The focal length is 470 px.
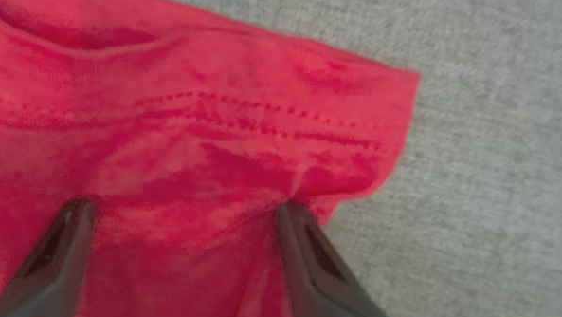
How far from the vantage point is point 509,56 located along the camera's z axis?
0.123 m

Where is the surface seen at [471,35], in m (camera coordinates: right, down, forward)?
(0.043, -0.029, 0.122)

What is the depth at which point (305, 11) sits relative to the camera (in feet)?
0.378

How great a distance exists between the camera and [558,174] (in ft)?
0.405

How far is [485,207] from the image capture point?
0.120m

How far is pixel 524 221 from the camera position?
0.400 feet

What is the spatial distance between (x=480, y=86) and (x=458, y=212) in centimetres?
3.0

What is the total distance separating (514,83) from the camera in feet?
0.403

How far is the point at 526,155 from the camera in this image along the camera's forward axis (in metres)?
0.122

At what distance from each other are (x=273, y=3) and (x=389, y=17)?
0.089 ft

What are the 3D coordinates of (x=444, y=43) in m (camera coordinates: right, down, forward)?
(0.037, -0.027, 0.120)

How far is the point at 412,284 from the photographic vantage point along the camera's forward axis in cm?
11.6

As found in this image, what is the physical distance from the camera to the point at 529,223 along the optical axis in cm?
12.2

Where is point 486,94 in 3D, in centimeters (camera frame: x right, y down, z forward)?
(4.6, -1.5, 12.2)
